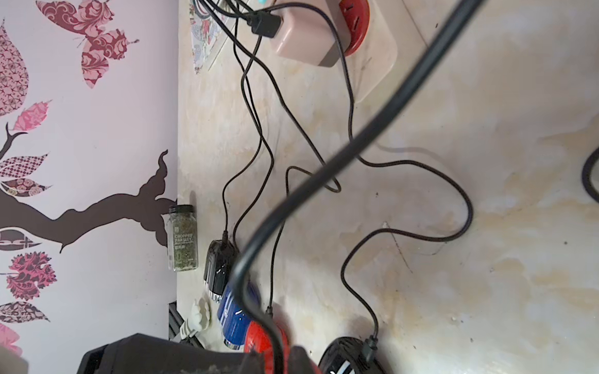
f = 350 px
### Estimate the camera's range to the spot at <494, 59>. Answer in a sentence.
The spot at <494, 59> is at a depth of 18.2 centimetres.

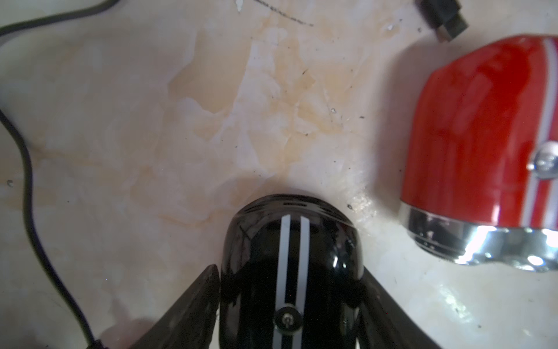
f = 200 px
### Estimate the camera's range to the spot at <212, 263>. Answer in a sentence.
The spot at <212, 263> is at a depth of 10.1 centimetres.

